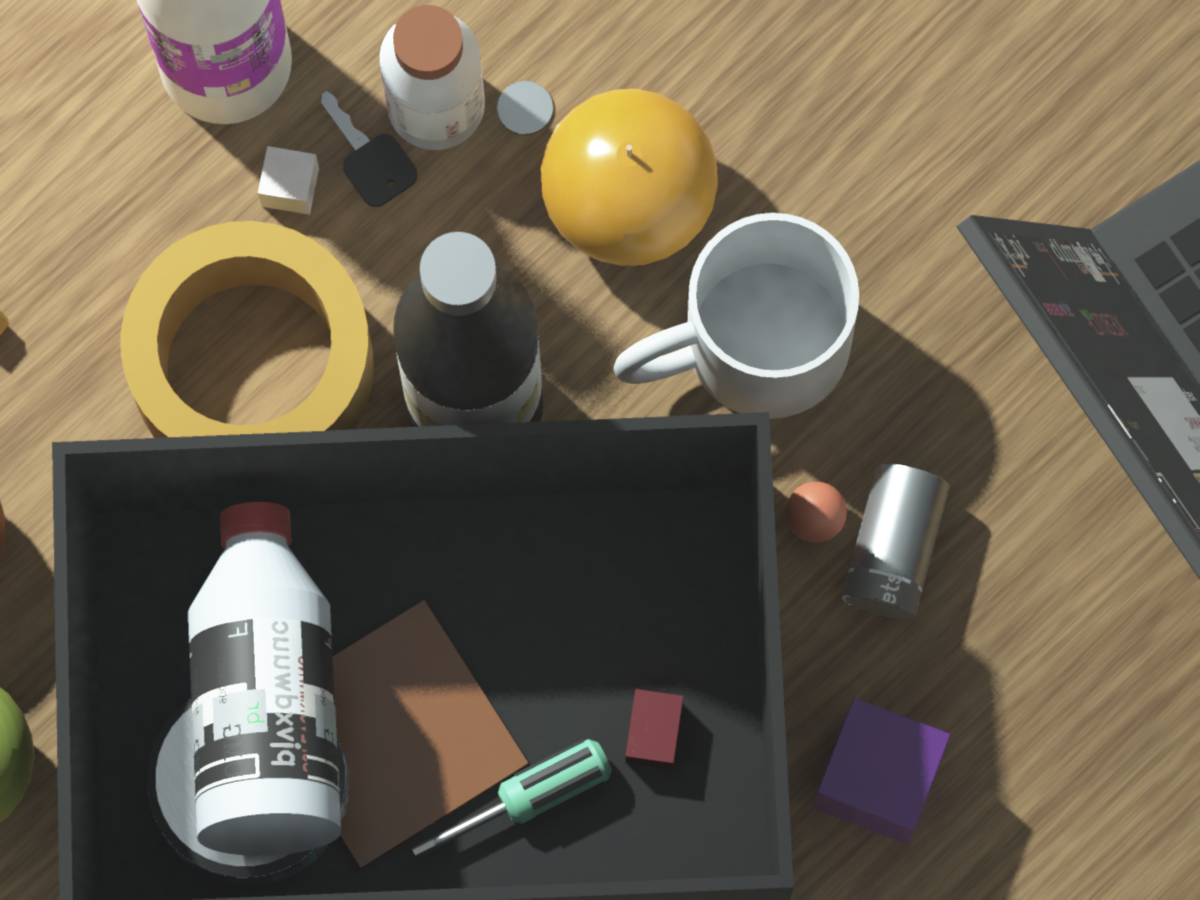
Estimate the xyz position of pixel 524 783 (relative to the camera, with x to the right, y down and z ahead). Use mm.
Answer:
(-33, 144, 2098)

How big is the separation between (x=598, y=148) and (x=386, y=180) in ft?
0.383

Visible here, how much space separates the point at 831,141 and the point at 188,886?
43.9cm

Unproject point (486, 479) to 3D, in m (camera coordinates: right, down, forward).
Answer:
(-0.049, 0.013, 2.113)

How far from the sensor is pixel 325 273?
6.971 feet

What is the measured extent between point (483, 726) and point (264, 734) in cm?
13.5

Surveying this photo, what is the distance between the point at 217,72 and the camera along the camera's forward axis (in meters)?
2.116

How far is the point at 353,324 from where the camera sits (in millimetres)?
2120

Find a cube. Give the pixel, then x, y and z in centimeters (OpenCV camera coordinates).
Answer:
[881,771], at (12.0, 13.7, 207.7)

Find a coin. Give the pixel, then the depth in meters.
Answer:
(525, 108), 2.189 meters

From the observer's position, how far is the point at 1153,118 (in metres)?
2.189

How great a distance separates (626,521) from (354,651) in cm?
13.3

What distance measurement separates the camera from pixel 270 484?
210.5 cm

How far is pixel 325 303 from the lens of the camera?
6.961 ft

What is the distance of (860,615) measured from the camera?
213.8 centimetres

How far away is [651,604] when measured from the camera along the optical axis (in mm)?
2137
